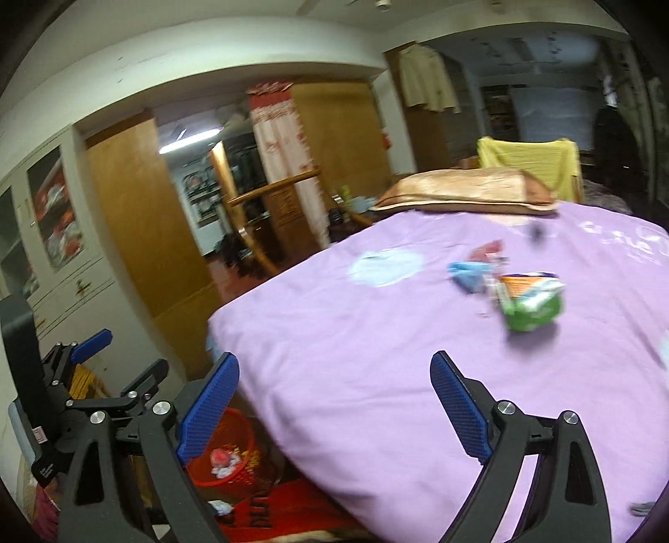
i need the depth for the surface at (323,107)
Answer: approximately 1915 mm
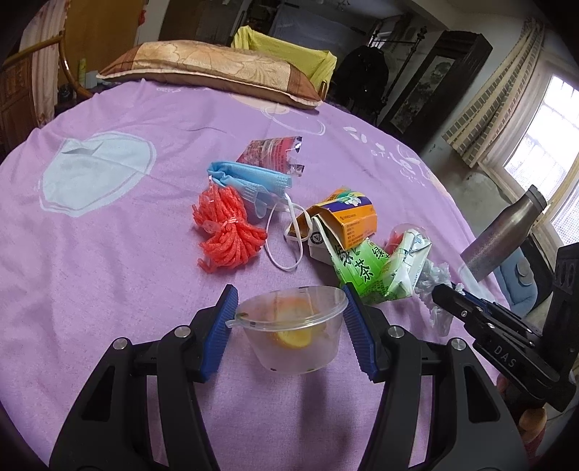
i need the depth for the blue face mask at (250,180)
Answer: approximately 175 mm
